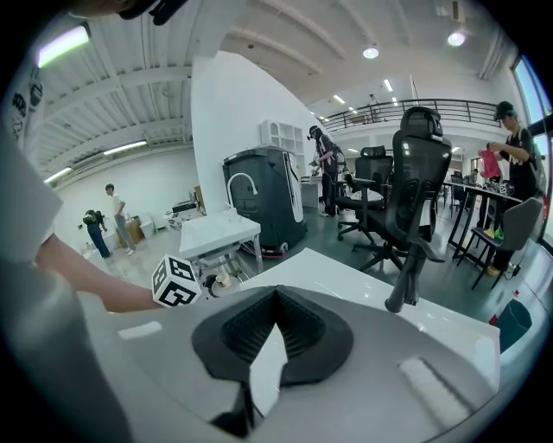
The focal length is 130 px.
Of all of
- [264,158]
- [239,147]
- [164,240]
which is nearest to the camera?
[264,158]

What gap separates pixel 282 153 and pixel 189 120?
8.406ft

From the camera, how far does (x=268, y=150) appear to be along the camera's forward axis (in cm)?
101.0

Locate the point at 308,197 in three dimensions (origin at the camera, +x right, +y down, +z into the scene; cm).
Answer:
(71.4, -56.7, 299.3)

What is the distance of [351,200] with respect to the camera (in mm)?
1356

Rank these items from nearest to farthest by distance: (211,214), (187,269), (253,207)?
(187,269), (253,207), (211,214)

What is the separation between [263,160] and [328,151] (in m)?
1.372

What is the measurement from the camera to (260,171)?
1057 mm

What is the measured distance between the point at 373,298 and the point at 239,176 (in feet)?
4.098

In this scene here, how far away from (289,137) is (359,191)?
73.20 inches

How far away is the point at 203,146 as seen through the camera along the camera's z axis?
122.5 cm

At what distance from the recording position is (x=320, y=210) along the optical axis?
2.663m

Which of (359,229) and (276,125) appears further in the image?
(276,125)

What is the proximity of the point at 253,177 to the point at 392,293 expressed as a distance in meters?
1.136

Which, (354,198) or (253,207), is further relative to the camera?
(354,198)

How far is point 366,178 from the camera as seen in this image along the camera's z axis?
1.460 meters

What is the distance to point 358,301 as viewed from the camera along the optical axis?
0.277 m

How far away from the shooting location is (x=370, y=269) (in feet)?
3.196

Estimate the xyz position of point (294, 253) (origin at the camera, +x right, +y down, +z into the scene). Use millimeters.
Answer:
(162, 318, 1315)

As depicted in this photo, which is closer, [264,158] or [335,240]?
[264,158]

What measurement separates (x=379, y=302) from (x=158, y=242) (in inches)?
153.27

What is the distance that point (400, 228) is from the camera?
0.622 m

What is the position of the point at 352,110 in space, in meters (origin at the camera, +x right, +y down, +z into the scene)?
(3.137, -4.695, 4.072)
